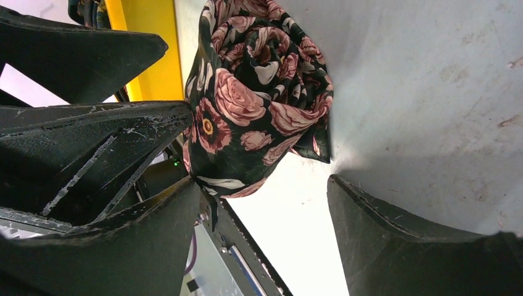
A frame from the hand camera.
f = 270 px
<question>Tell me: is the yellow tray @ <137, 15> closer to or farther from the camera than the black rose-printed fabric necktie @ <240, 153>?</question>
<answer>Farther.</answer>
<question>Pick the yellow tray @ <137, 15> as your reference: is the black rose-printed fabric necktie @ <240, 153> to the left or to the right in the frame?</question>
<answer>Right.</answer>
